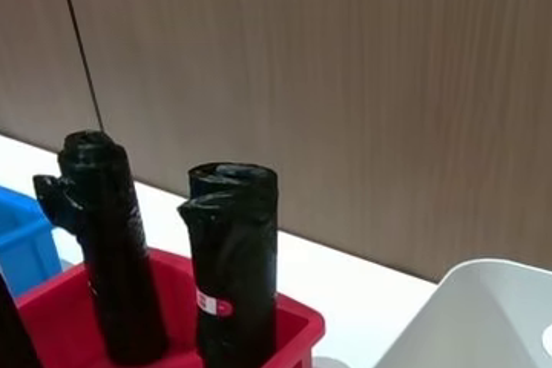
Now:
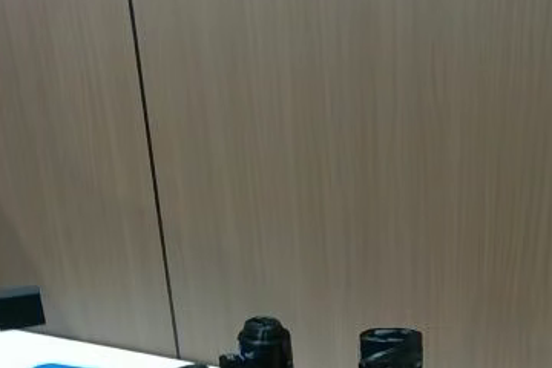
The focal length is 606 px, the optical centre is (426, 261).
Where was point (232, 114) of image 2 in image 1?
out of view
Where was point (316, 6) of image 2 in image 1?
out of view
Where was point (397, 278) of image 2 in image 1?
[327, 96]
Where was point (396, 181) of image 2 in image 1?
out of view
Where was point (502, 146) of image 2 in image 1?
out of view
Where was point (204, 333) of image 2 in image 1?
[131, 139]
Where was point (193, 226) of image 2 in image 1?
[102, 5]
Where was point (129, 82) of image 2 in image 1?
out of view
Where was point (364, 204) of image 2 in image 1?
out of view
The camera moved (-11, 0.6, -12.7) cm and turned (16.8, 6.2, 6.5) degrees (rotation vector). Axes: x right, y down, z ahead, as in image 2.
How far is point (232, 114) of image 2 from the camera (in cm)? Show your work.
In image 1: out of view, so can't triangulate
Depth by eye ≈ 62.2 cm
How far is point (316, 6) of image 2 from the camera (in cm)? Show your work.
In image 1: out of view, so can't triangulate
Depth by eye ≈ 56.0 cm
